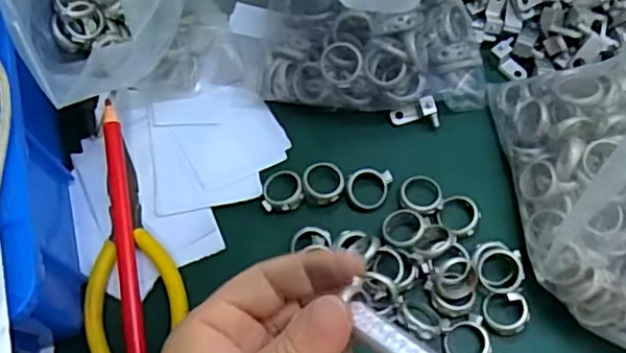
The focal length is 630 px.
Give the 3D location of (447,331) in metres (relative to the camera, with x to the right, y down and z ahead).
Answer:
(0.062, 0.071, 0.291)

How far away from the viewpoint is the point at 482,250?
30.4 cm

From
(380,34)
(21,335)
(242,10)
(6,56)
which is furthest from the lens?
(242,10)

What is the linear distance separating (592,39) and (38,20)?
0.282 metres

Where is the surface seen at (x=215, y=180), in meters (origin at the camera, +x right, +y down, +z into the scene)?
(-0.050, 0.002, 0.328)

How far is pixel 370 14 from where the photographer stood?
32.5 cm

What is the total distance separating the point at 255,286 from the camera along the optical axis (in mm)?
255

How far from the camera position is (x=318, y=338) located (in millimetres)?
214

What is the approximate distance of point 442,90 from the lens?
0.332m

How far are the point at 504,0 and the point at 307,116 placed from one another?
128 millimetres

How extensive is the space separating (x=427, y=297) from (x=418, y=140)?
3.36 inches

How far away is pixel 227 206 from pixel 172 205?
0.092ft

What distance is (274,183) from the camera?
12.89 inches

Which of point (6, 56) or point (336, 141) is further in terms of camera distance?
point (336, 141)

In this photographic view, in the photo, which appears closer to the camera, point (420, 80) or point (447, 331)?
point (447, 331)

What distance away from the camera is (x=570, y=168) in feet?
0.952

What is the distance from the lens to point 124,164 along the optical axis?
317mm

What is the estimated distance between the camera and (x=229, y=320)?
246 millimetres

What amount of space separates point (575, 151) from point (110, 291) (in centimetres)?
23.0

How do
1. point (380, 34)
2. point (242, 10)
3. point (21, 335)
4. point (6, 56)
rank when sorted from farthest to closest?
1. point (242, 10)
2. point (380, 34)
3. point (21, 335)
4. point (6, 56)

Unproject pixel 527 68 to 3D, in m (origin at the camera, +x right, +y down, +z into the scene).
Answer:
(0.119, -0.060, 0.351)

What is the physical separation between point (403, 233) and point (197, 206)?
0.105 metres
